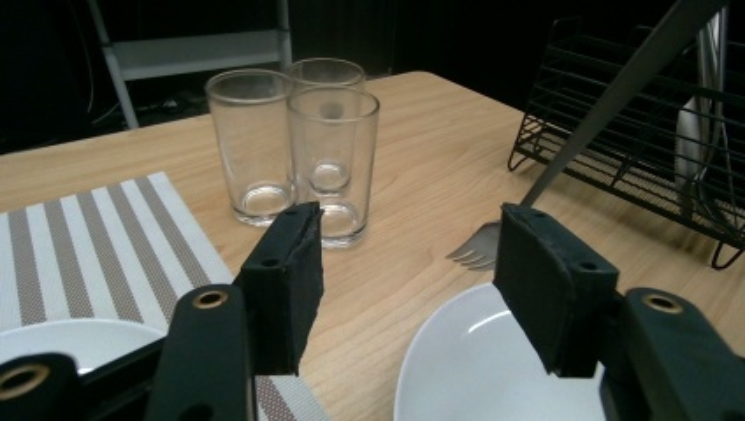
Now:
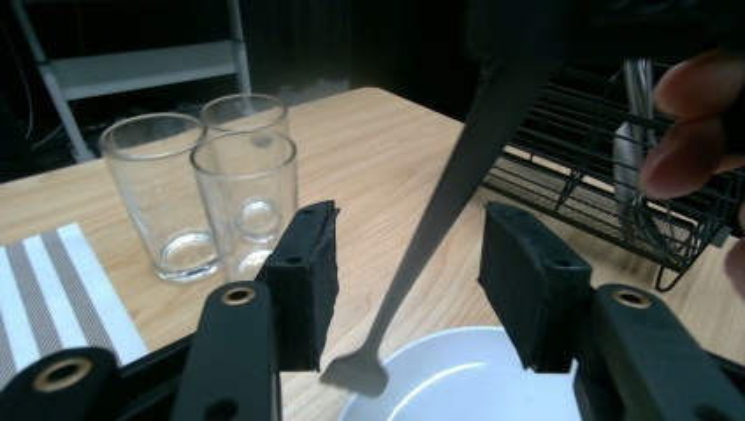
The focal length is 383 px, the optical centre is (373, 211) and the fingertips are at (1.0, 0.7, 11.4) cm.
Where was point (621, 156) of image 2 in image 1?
[684, 131]
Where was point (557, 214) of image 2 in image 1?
[614, 190]
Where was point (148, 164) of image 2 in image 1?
[246, 110]
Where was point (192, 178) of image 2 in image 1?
[282, 126]
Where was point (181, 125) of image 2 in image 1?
[270, 80]
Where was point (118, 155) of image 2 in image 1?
[221, 100]
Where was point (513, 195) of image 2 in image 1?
[569, 170]
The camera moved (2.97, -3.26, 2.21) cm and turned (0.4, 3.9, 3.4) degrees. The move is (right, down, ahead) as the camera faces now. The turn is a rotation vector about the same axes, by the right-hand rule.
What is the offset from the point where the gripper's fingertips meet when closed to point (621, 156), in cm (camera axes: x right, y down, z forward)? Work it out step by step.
Match in image 1: (684, 131)
Lens distortion: small
Corrected for the turn = (684, 131) rotated by (-0.4, -3.9, -3.4) degrees = (638, 121)
Disparity in y = 121 - 156 = -35 px
Pixels from centre = 121 - 211 = -90 px
Depth = (focal length · move down - pixels from centre · move ahead) / disparity = (383 · (-3.26) - (-90) · 2.21) / (-35) = (-1248.58 - (-198.9)) / (-35) = -1049.68 / (-35) = 30.0 cm
Right of the camera ≈ 19.6 cm
Down from the camera ≈ -4.4 cm
Offset = (right, down, depth) - fingertips = (19.6, -4.4, 30.0) - (1.0, 0.7, 11.4) = (18.6, -5.1, 18.6) cm
Between the fingers? no
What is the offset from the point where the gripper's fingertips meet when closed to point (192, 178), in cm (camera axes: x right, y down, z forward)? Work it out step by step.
Match in image 1: (282, 126)
Lens distortion: small
Corrected for the turn = (282, 126) rotated by (-0.4, -3.9, -3.4) degrees = (249, 134)
Disparity in x = 249 - 192 = 57 px
Pixels from centre = 249 - 373 = -124 px
Depth = (focal length · move right - pixels from centre · move ahead) / disparity = (383 · 2.97 - (-124) · 2.21) / 57 = (1137.51 - (-274.04)) / 57 = 1411.55 / 57 = 24.8 cm
Right of the camera = (x - centre x) · depth / focal length = (192 - 373) · 24.8 / 383 = -11.7 cm
Down from the camera = (y - centre y) · depth / focal length = (178 - 211) · 24.8 / 383 = -2.1 cm
Offset = (right, down, depth) - fingertips = (-11.7, -2.1, 24.8) - (1.0, 0.7, 11.4) = (-12.7, -2.8, 13.4) cm
Between the fingers? no
